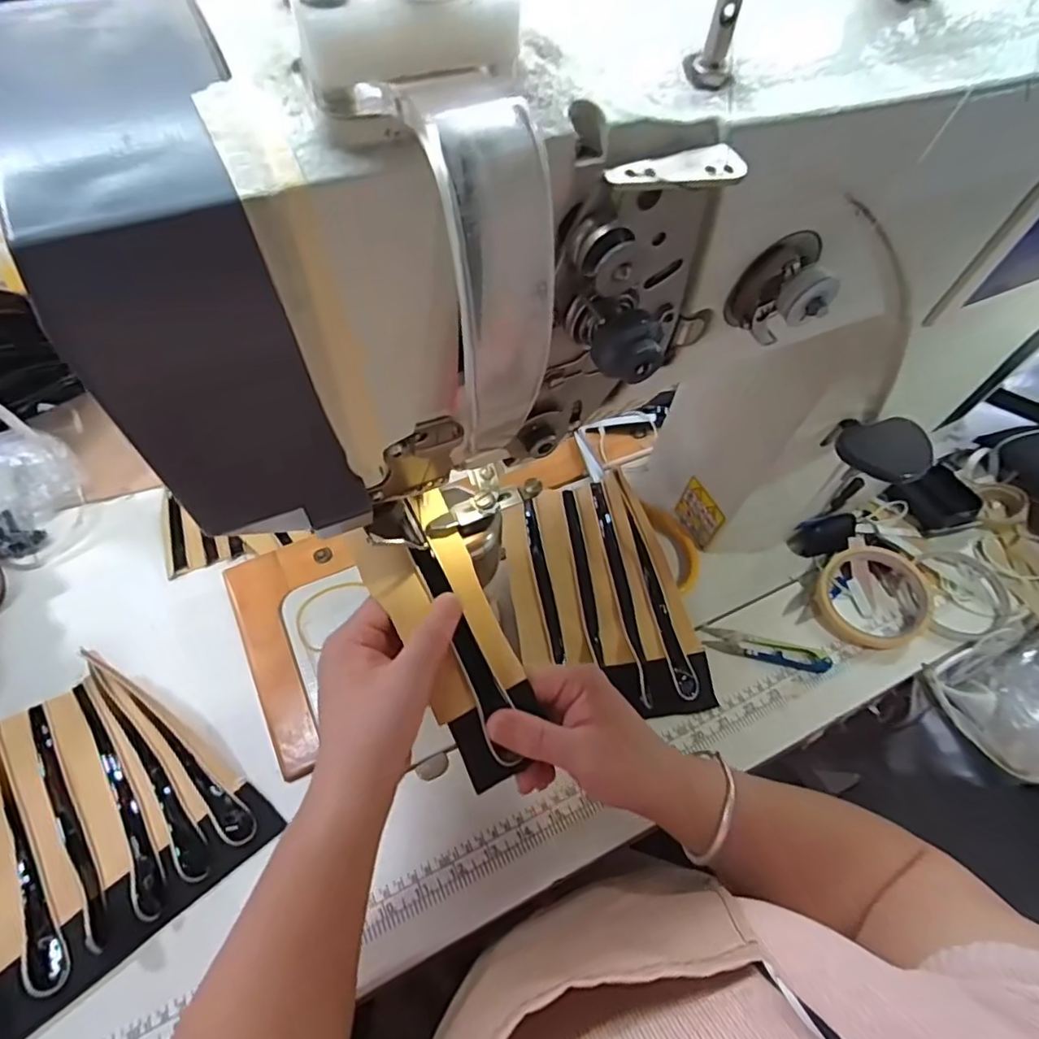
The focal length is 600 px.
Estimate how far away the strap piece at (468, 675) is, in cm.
33.7
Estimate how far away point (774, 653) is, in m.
0.510
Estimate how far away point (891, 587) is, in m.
0.518
